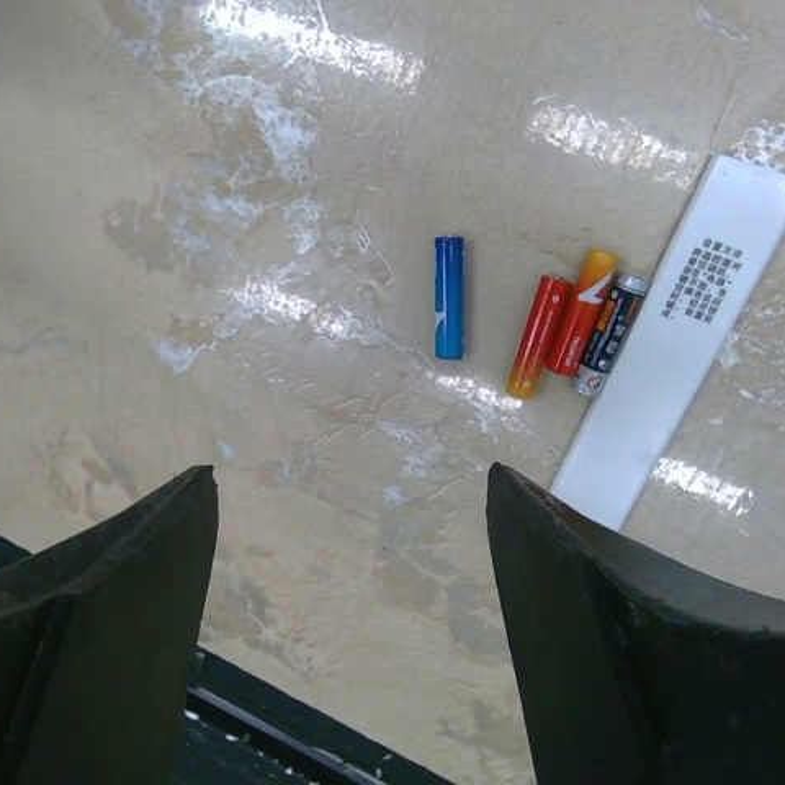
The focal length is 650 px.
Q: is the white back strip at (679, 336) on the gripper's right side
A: yes
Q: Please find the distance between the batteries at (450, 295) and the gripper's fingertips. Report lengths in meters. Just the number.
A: 0.100
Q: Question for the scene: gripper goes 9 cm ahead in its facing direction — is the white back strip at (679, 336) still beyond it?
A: no
